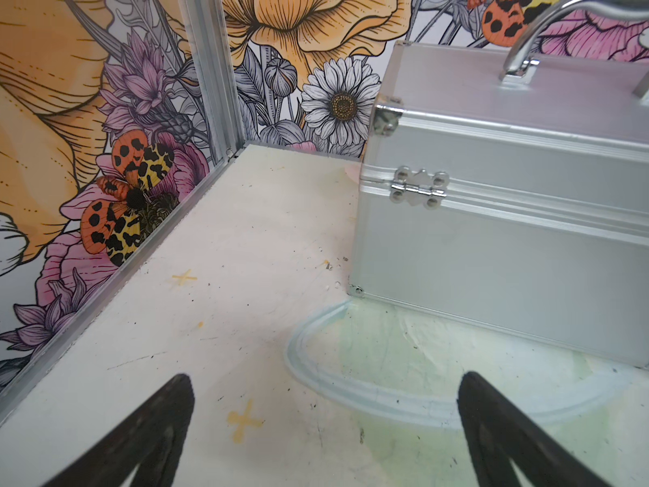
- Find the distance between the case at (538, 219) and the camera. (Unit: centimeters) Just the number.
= 15.6
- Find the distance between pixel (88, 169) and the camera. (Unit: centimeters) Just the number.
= 26.8
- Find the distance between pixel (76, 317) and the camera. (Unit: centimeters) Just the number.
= 28.5
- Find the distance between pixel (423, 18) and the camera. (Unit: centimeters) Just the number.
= 31.8
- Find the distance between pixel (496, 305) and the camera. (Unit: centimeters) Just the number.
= 21.2
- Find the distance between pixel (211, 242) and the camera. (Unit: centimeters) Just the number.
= 29.7
